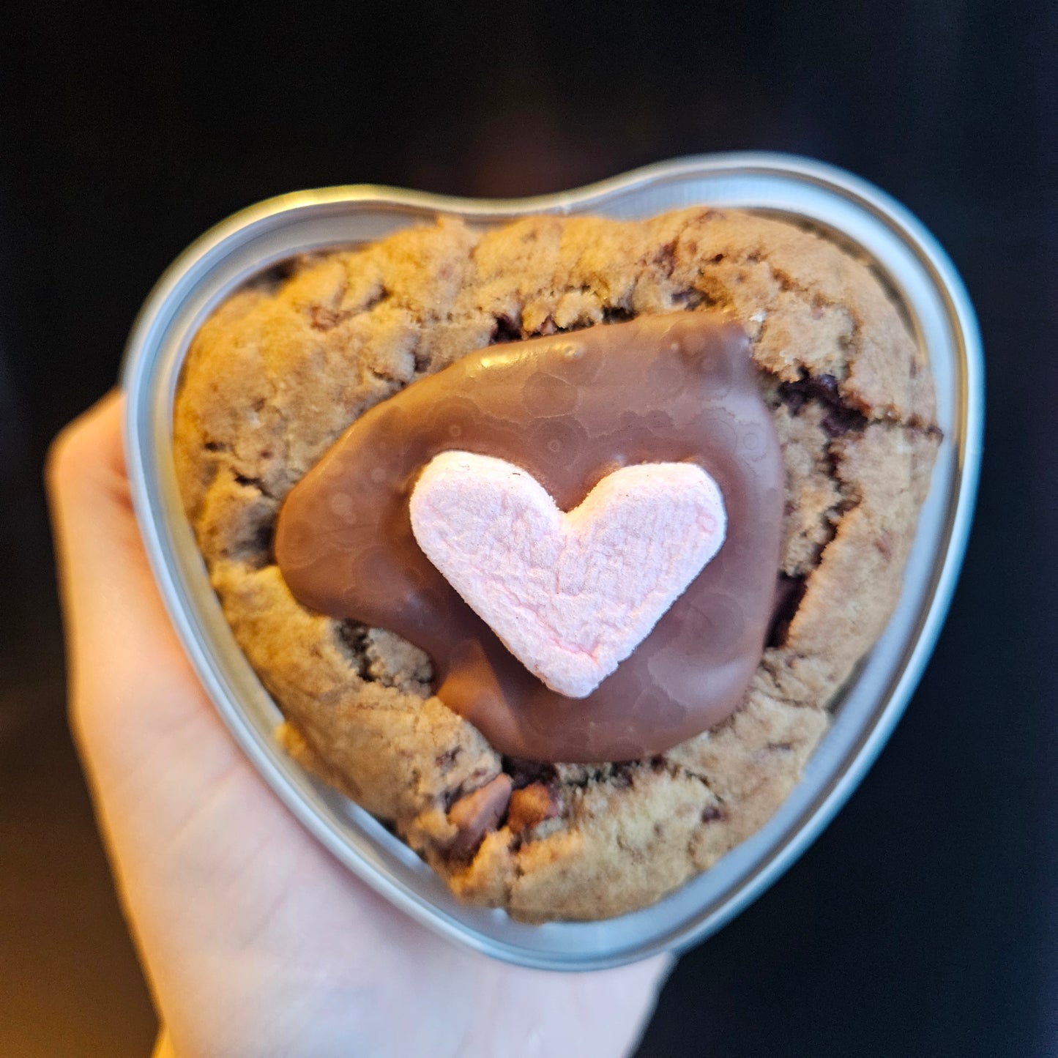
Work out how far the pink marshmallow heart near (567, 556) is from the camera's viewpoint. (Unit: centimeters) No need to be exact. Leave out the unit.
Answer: 11
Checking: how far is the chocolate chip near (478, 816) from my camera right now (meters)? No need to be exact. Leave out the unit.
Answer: 0.12
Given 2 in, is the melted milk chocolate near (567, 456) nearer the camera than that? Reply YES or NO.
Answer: NO
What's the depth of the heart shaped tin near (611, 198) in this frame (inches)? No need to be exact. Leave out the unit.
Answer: 5
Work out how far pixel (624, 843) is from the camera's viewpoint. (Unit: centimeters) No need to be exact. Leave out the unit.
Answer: 12
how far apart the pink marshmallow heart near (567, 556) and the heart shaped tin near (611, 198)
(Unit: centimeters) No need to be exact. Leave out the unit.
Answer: 6
